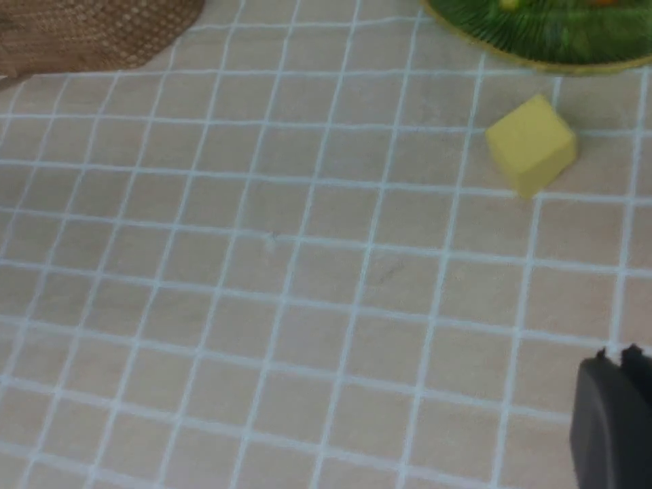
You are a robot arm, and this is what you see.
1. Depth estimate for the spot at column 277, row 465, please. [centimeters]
About 35.1 centimeters.
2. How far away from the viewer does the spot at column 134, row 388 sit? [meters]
Roughly 0.403 meters.
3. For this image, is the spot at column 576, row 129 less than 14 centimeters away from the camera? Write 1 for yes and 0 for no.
0
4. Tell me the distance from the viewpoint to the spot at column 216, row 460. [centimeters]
I'd say 36.6 centimeters.
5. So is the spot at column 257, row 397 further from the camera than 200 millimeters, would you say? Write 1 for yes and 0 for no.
1
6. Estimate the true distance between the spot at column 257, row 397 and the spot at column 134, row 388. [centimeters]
About 8.6 centimeters apart.
